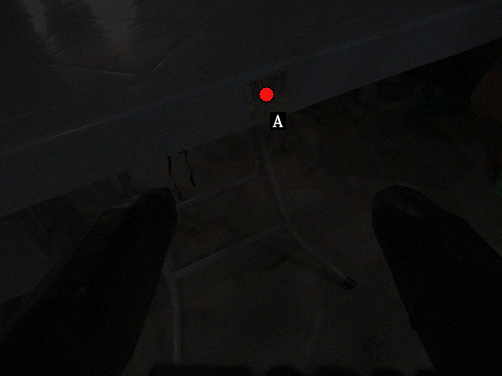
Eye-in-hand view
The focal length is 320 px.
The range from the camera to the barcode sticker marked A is 21.9 cm.
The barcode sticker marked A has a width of 3.2 cm.
